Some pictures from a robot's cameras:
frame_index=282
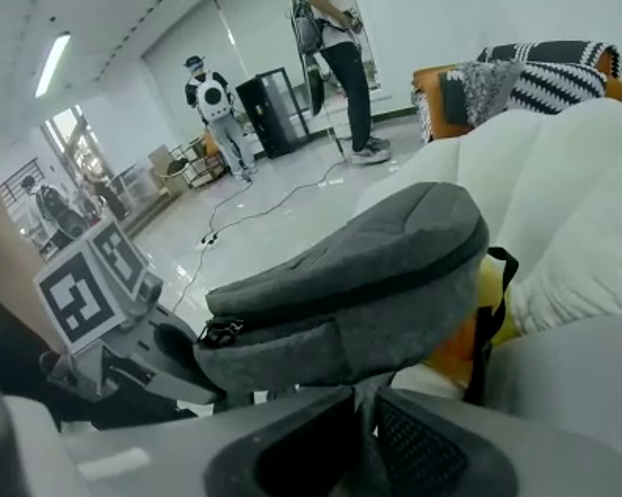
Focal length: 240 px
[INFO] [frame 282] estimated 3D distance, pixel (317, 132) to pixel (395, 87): 1.17 m
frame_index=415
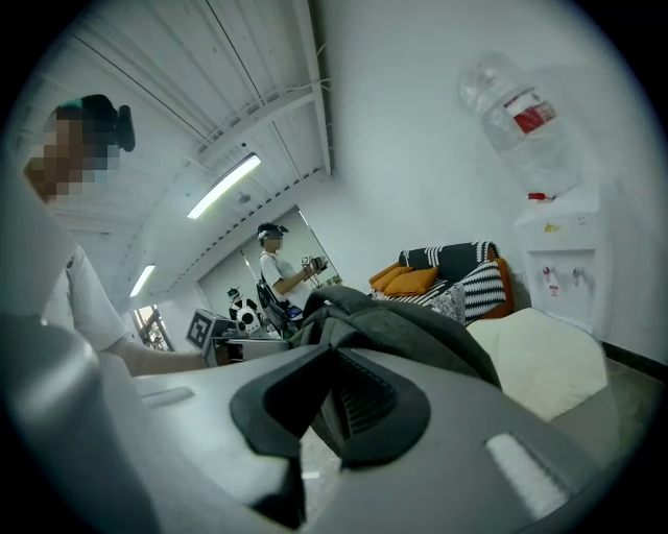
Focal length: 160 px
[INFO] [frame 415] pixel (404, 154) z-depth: 1.04 m
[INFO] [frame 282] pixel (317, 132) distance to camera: 3.11 m
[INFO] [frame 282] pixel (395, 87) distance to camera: 2.48 m
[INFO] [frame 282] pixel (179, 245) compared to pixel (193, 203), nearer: Pixel (179, 245)
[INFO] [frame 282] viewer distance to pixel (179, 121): 3.68 m
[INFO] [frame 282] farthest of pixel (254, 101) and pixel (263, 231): Pixel (254, 101)
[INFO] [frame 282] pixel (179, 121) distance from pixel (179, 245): 2.84 m
